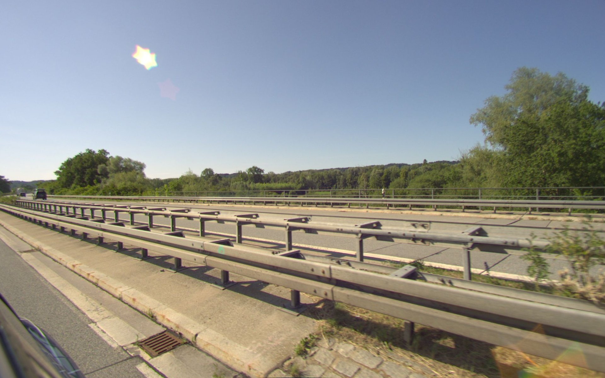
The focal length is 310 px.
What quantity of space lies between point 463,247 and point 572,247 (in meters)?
0.89

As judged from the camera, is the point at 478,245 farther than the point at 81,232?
No

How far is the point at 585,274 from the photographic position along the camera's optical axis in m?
2.33

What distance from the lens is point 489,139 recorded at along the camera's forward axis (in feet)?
122

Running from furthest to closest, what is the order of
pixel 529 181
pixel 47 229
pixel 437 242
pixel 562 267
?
pixel 529 181 → pixel 47 229 → pixel 437 242 → pixel 562 267

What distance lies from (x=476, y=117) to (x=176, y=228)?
36153 millimetres

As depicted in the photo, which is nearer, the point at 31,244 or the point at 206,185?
the point at 31,244

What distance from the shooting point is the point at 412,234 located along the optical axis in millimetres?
3714

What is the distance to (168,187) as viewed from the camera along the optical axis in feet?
173

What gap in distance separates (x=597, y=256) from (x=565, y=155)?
20.8 m

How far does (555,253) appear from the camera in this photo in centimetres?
315

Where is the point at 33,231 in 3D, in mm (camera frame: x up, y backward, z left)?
(-1563, -11552, 9725)

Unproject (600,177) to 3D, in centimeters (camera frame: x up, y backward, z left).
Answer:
(58, -1772, -1704)

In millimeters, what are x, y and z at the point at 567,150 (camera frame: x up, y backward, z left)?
(2106, -18049, -15480)

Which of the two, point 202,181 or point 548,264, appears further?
point 202,181

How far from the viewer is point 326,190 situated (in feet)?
71.7

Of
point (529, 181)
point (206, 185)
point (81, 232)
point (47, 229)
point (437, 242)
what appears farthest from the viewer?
point (206, 185)

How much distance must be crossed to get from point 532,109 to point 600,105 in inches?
268

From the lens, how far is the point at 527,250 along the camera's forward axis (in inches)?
131

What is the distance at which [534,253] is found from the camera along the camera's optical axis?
10.7 feet

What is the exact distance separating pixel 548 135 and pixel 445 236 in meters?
23.5

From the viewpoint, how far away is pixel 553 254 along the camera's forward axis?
2658mm

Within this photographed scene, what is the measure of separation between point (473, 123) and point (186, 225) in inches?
1358
